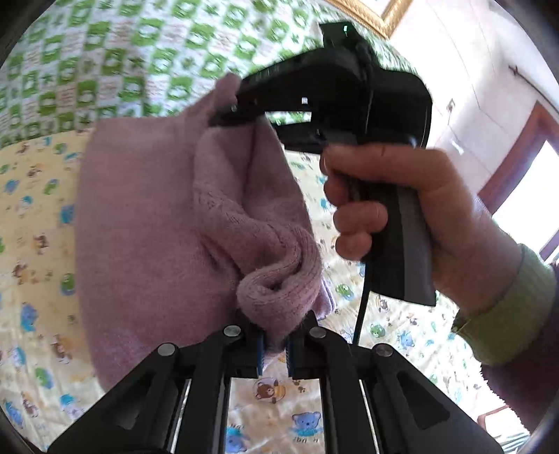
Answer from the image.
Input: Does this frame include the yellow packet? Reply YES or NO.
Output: NO
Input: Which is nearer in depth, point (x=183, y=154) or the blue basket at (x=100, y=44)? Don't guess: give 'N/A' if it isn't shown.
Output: N/A
